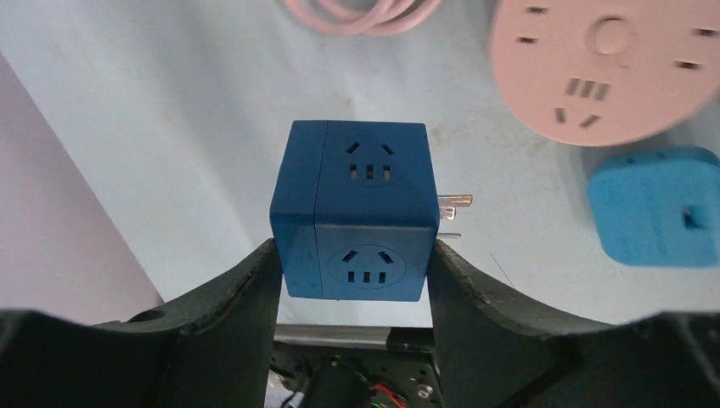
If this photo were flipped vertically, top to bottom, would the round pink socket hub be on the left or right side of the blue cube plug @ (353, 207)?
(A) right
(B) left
(A) right

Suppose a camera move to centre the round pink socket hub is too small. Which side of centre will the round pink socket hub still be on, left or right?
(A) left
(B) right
(B) right

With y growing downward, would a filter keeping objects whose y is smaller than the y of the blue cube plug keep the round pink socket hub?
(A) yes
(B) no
(A) yes

